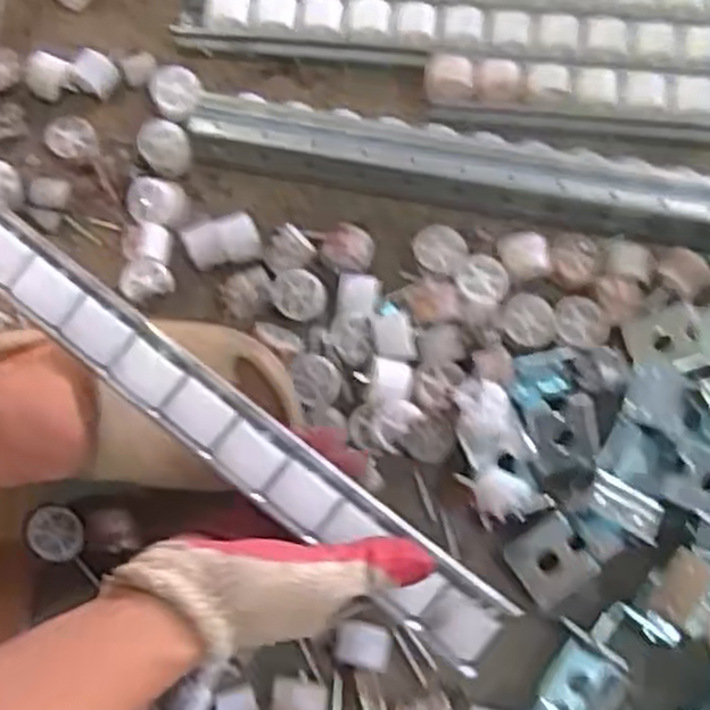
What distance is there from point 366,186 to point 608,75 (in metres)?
0.196

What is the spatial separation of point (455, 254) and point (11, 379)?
0.319 metres

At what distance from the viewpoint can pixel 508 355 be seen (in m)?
0.638

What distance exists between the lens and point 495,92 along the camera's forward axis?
26.53 inches

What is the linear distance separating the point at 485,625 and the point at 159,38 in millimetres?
529

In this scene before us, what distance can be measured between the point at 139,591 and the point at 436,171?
1.246ft

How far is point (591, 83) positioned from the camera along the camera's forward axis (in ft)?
2.215

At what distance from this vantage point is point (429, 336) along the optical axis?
2.088 feet

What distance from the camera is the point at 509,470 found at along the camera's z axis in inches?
23.91

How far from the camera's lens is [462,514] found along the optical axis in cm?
62.6

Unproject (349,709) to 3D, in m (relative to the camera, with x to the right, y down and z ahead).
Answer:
(-0.003, 0.233, 0.573)

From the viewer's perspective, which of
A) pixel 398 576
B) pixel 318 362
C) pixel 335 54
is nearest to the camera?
pixel 398 576

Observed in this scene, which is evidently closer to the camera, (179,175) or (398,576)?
(398,576)

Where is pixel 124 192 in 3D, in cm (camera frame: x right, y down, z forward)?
(-17.6, -12.3, 67.6)

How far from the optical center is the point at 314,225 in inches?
27.35

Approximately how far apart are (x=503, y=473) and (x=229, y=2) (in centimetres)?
41.4

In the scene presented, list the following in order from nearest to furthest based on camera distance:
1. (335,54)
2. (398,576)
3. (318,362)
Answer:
1. (398,576)
2. (318,362)
3. (335,54)

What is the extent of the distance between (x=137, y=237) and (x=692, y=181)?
1.330 feet

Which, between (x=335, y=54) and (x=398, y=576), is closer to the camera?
(x=398, y=576)

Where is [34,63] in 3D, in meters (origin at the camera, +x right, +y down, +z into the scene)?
(-0.251, -0.228, 0.696)

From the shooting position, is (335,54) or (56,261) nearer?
(56,261)

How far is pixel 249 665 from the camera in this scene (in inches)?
23.11

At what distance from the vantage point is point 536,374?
64.5cm
